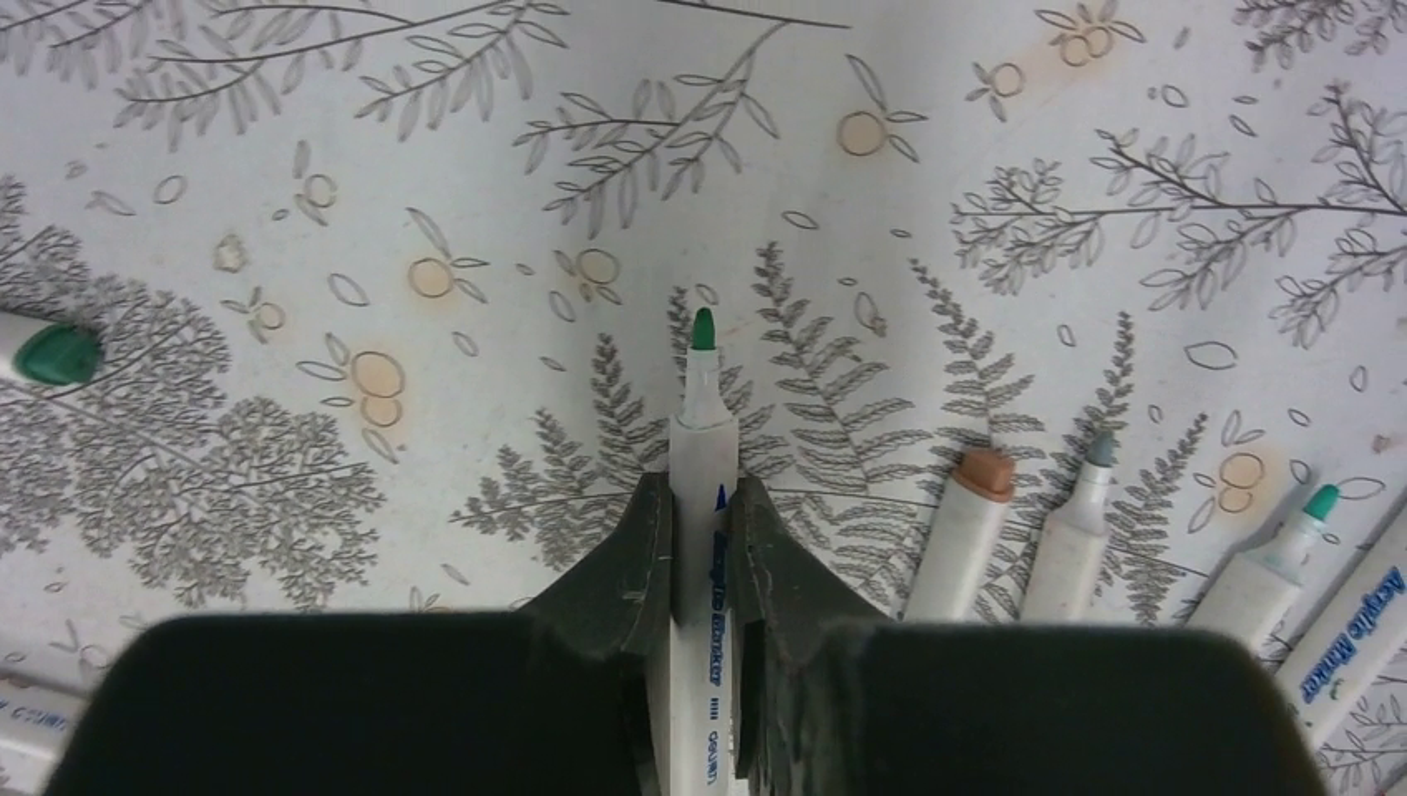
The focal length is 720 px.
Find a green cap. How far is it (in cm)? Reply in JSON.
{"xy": [60, 355], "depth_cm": 14.2}
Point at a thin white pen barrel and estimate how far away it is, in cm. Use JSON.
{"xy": [969, 518], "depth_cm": 14.4}
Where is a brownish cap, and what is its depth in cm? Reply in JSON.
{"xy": [984, 471], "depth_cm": 14.3}
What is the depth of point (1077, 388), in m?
0.14
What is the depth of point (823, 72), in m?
0.13
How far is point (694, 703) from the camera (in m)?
0.14
